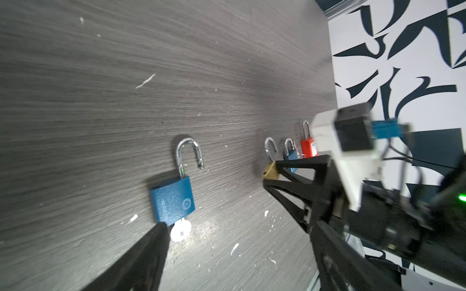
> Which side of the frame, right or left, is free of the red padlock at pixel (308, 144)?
left
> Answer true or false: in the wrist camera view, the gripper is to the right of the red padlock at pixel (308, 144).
false
